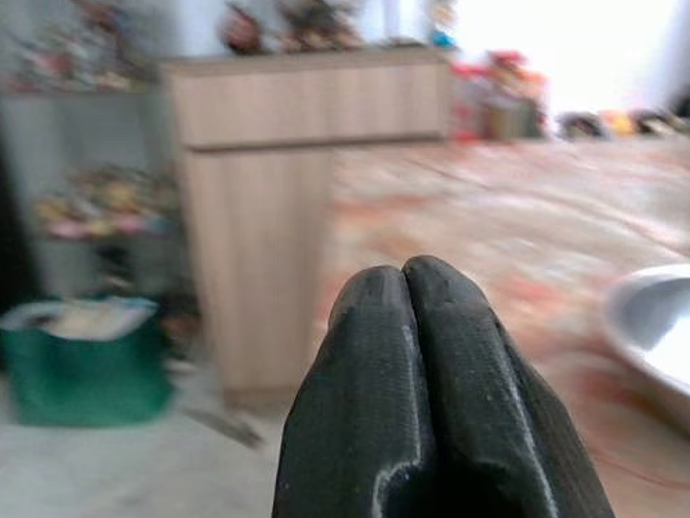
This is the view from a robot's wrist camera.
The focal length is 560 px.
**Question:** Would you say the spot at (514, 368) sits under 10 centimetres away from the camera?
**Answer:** Yep

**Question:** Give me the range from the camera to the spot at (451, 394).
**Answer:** The camera is 6.2 centimetres from the spot at (451, 394).

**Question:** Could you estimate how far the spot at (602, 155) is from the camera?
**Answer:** Approximately 87.6 centimetres.

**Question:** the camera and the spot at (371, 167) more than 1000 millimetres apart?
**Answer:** Nope

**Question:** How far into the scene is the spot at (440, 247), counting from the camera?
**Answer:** About 53.3 centimetres.

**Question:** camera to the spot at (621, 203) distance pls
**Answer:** Somewhere near 63.7 centimetres.

